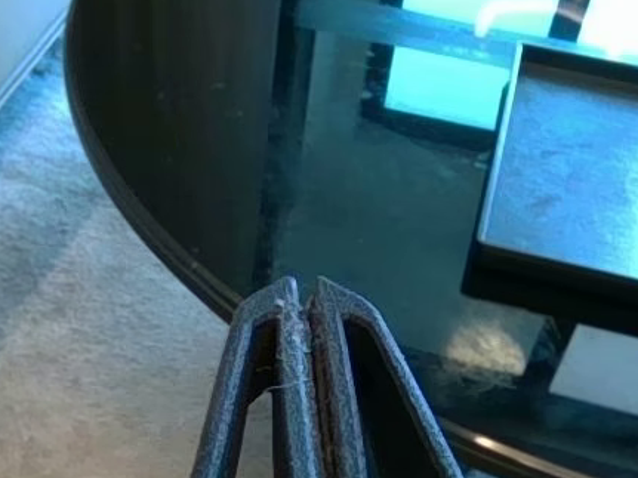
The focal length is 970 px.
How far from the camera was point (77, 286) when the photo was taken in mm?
1173

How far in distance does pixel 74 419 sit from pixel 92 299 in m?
0.19

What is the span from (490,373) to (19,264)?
818 mm

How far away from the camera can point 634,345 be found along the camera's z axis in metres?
0.56

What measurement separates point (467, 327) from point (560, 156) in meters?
0.18

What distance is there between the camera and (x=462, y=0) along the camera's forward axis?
2.774 feet

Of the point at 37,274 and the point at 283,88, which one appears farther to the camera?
the point at 37,274

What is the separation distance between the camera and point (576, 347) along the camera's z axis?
55.1 cm

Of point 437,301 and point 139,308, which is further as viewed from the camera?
point 139,308

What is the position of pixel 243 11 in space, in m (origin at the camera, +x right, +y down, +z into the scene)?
(-0.063, -0.179, 0.796)

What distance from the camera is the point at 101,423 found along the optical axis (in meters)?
1.01

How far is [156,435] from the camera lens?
1.01 metres

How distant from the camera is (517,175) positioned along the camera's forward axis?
0.66 meters

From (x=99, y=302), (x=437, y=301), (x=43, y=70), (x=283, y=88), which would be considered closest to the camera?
(x=437, y=301)

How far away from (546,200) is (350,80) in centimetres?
18.0

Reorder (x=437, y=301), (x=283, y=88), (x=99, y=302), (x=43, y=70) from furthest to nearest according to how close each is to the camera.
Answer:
1. (x=43, y=70)
2. (x=99, y=302)
3. (x=283, y=88)
4. (x=437, y=301)

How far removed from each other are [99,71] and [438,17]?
0.926 ft

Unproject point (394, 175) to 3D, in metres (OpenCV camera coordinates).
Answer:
(0.047, -0.040, 0.654)

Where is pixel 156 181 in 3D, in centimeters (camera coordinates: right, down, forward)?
(-10.6, -3.6, 62.1)

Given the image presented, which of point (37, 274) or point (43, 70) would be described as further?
point (43, 70)

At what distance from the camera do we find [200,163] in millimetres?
640

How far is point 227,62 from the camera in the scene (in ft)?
2.41

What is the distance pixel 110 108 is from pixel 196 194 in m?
0.11
